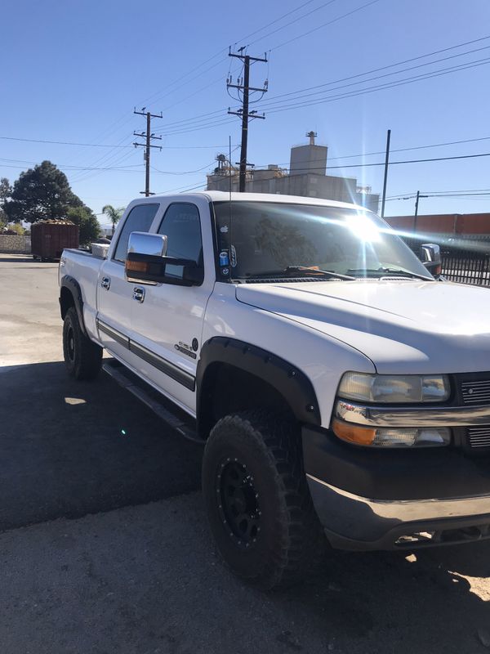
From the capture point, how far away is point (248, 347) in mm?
2602

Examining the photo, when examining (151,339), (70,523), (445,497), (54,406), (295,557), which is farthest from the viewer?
(54,406)

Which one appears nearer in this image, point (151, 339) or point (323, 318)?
point (323, 318)

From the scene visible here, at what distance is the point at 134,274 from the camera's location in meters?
3.10

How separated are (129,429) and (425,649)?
3.10m

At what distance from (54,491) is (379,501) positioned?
2.44m

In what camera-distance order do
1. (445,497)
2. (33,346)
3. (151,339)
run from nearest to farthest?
(445,497) → (151,339) → (33,346)

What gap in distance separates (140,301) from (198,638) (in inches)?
91.4

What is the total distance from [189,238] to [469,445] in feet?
7.39

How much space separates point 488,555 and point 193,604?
5.66 feet

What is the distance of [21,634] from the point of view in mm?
2326

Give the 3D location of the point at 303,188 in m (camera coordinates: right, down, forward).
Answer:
(7.34, -17.40, 67.50)

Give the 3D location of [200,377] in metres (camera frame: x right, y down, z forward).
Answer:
(-0.25, 0.28, 3.01)

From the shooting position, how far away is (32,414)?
5066 millimetres

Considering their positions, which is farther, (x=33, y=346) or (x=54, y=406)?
(x=33, y=346)

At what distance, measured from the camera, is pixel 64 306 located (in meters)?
6.53

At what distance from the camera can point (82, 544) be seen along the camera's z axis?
3.03 meters

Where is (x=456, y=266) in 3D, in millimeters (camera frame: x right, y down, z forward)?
(6040, -1734, 15305)

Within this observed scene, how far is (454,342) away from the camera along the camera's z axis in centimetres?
210

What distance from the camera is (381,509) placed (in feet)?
6.60

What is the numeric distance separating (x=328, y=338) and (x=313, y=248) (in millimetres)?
1419

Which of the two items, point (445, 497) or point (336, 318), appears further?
point (336, 318)

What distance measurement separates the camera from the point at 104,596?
2596mm
